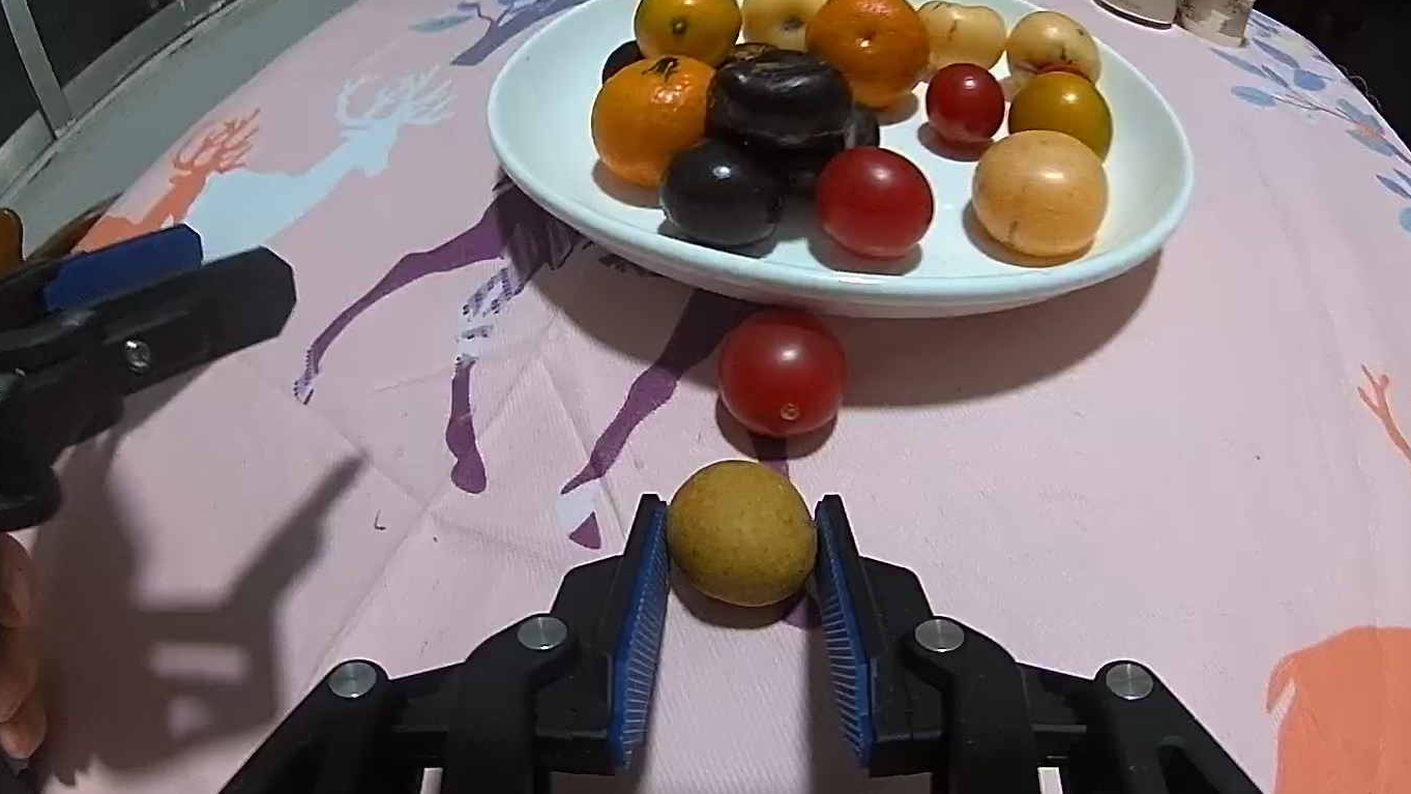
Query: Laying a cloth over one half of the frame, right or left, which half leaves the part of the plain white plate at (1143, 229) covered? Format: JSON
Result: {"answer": "right"}
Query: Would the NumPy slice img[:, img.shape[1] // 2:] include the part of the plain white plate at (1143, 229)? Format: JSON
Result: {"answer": "yes"}
